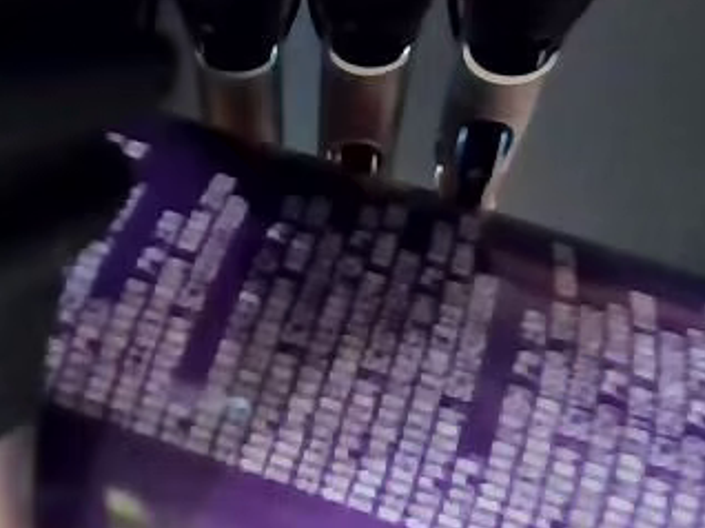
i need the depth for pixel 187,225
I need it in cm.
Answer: About 9.5 cm
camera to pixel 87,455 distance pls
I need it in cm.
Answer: About 8.1 cm
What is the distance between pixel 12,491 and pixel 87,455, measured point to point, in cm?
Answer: About 1.6 cm
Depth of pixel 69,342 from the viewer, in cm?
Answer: About 8.4 cm
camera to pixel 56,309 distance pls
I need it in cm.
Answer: About 6.2 cm
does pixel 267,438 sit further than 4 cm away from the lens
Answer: Yes
